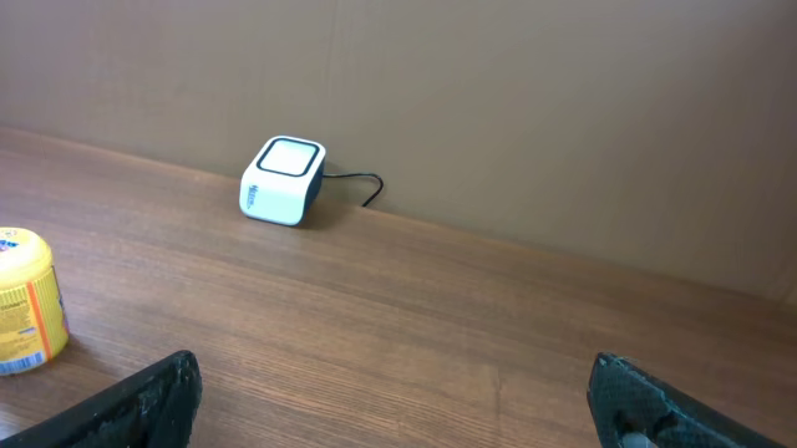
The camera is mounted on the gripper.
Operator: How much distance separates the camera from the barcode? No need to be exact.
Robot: Around 28 centimeters.
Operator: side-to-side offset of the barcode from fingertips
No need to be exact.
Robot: For the barcode: 26 centimeters left.
